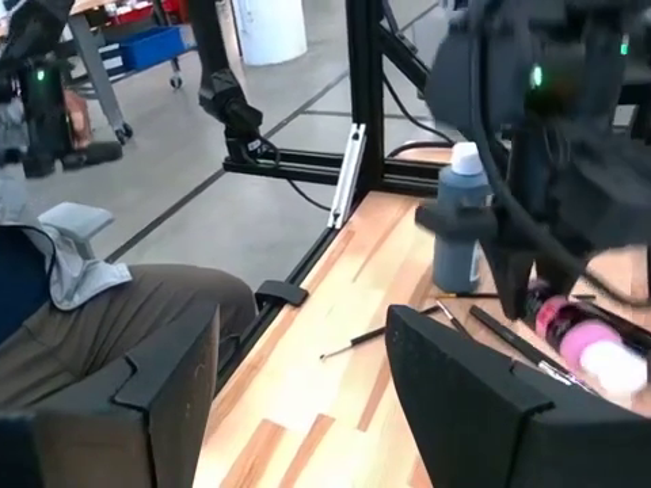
to get to the white cap near 609,361, which way does the gripper go and how far on each axis
=> 0.207 m to the right; 0.108 m down; 0.135 m forward.
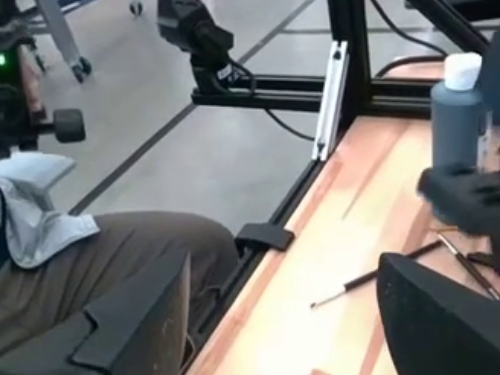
to get to the white cap near 462,63, which way does the gripper go and how far on each axis
=> 0.171 m to the right; 0.008 m up; 0.314 m forward.
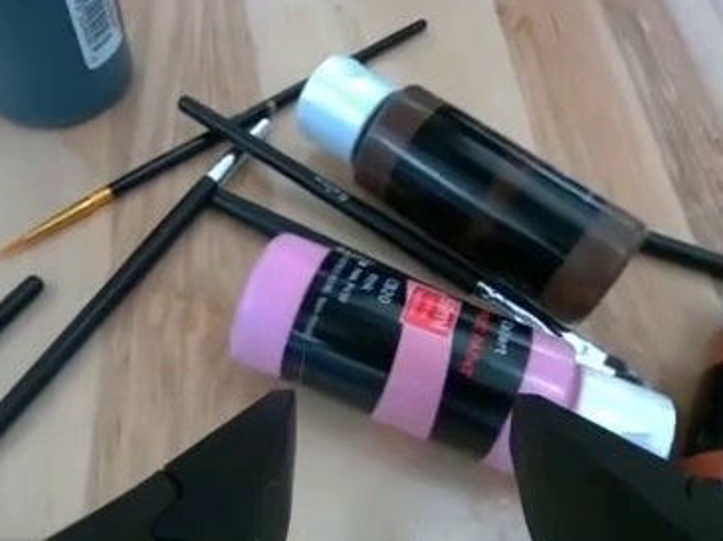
to get to the thin dark paintbrush near 153,246, which way does the gripper go and how far on each axis
=> 0.064 m to the left; 0.009 m up; 0.078 m forward.
